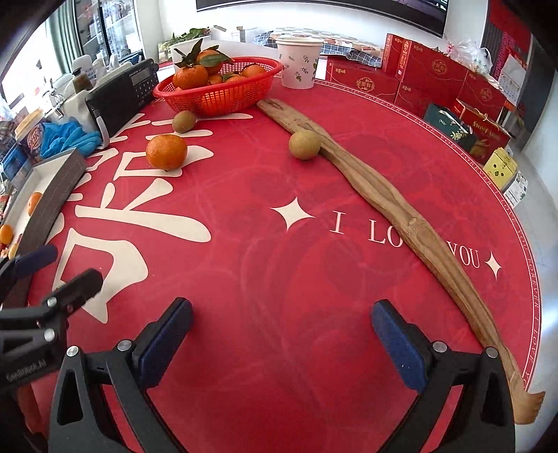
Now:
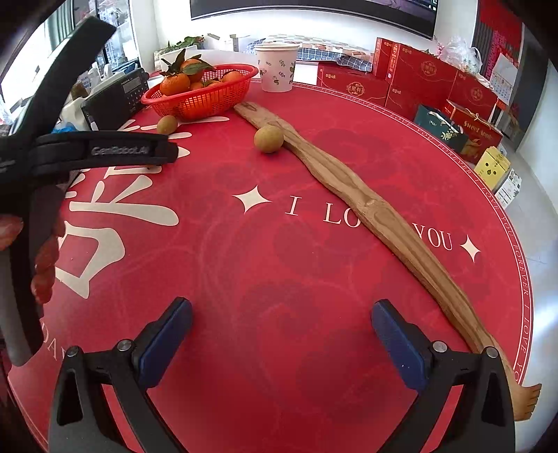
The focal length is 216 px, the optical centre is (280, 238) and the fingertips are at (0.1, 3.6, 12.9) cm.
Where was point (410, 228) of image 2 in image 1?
[447, 248]
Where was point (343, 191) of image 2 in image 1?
[387, 208]
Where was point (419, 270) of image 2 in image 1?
[455, 291]
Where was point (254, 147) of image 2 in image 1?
[288, 152]
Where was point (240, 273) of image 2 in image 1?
[289, 298]
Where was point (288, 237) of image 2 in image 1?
[336, 258]
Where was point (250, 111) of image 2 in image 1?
[276, 110]
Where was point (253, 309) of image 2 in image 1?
[307, 338]
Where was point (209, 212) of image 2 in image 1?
[247, 227]
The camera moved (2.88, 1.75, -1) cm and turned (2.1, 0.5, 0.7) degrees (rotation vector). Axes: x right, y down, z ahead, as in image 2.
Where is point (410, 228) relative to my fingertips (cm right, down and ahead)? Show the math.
Same point in image 1: (447, 248)
Lens distortion: too large to triangulate
Estimated depth ~ 13.5 cm
Right of the camera ~ 9.3 cm
Down from the camera ~ -0.8 cm
Offset = (right, down, depth) - fingertips = (9.3, -0.8, 13.5) - (0.1, 3.6, 12.9) = (9.2, -4.4, 0.6) cm
Between the fingers? no
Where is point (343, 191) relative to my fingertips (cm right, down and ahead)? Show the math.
Same point in image 1: (387, 208)
Lens distortion: too large to triangulate
Estimated depth ~ 15.3 cm
Right of the camera ~ 4.7 cm
Down from the camera ~ -3.5 cm
Offset = (right, down, depth) - fingertips = (4.7, -3.5, 15.3) - (0.1, 3.6, 12.9) = (4.6, -7.1, 2.4) cm
Between the fingers? no
